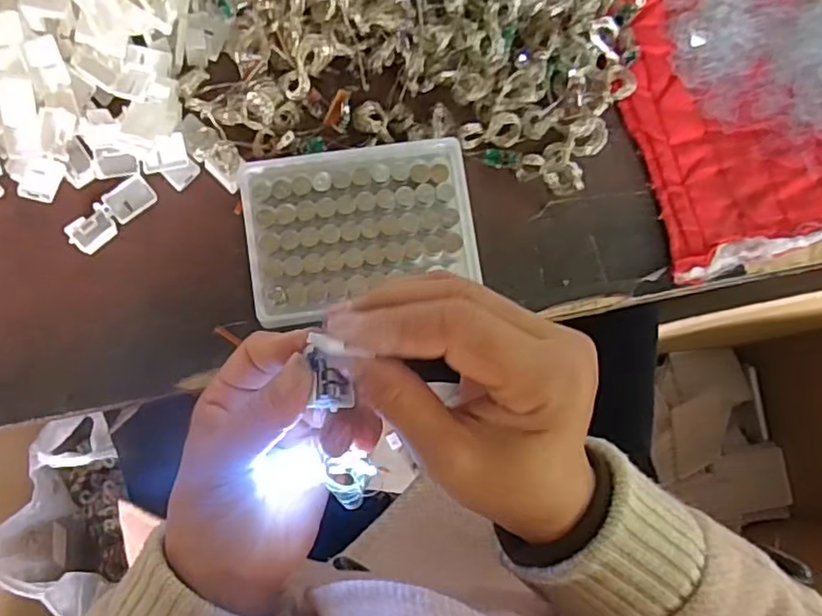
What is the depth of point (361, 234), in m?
0.350
